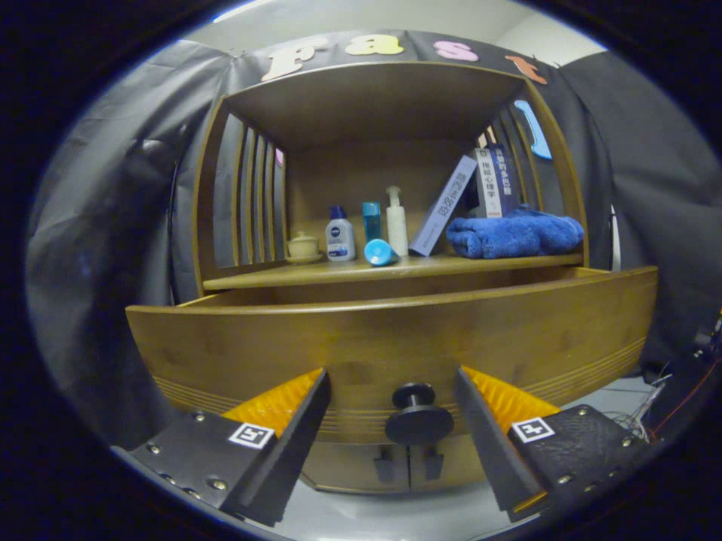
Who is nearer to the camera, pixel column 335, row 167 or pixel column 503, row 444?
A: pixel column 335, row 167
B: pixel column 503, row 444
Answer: B: pixel column 503, row 444
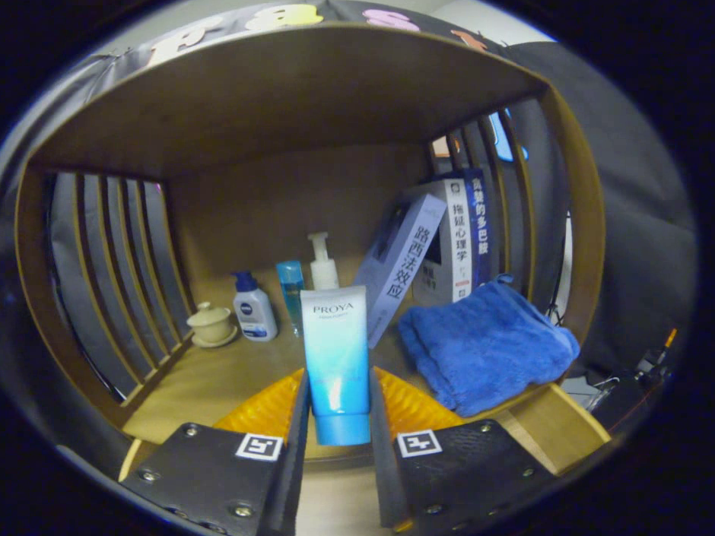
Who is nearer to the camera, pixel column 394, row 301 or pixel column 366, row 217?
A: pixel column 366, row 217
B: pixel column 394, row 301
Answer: B: pixel column 394, row 301
